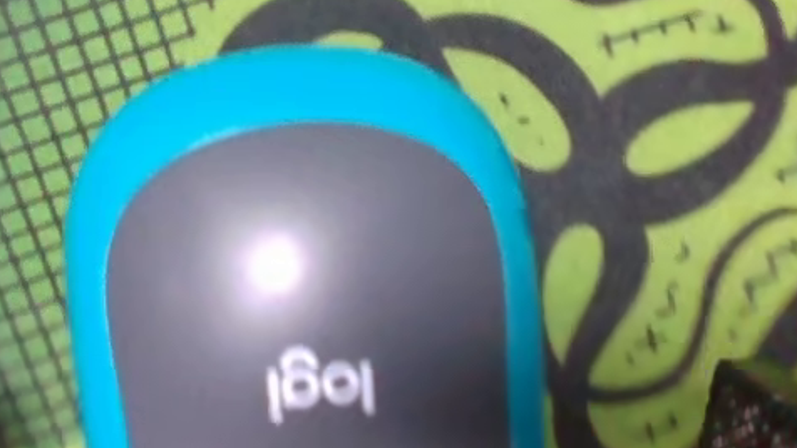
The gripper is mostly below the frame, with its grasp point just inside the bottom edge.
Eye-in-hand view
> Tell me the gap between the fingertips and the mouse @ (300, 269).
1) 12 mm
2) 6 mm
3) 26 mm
3
